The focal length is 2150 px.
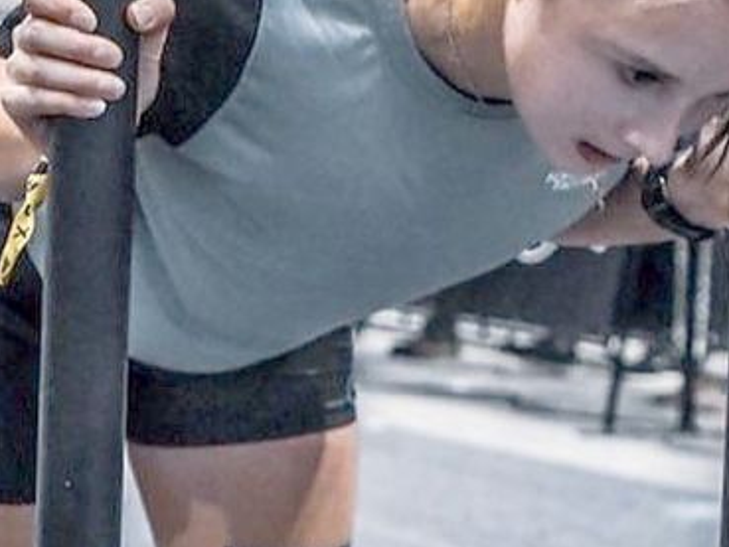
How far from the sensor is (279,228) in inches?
53.0

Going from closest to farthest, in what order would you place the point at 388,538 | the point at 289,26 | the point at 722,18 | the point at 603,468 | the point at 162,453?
the point at 722,18, the point at 289,26, the point at 162,453, the point at 388,538, the point at 603,468

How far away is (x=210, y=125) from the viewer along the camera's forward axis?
126 centimetres

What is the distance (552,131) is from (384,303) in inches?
14.6

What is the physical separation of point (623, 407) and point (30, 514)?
424 cm

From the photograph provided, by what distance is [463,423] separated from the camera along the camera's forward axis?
5.11m

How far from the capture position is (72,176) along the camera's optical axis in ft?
2.84

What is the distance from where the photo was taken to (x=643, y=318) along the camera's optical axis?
16.5 feet

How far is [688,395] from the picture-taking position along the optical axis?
4928 mm

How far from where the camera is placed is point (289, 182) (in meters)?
1.30

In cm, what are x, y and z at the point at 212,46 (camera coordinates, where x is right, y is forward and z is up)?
(-9, 120, 13)

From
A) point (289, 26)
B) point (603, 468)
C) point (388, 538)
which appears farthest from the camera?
point (603, 468)

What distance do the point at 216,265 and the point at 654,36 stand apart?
43 cm

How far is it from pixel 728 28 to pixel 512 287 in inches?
169

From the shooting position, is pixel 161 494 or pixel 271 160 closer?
pixel 271 160

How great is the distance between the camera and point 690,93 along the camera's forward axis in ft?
3.46

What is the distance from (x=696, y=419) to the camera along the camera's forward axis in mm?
5308

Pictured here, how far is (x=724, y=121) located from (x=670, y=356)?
4.57m

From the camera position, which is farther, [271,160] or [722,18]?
[271,160]

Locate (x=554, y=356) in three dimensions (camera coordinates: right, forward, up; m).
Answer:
(0.55, 6.27, -0.24)

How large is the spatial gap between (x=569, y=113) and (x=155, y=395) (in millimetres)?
573

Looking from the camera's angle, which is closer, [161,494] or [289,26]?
[289,26]

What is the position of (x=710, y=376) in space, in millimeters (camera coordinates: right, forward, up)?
(965, 6050, -286)
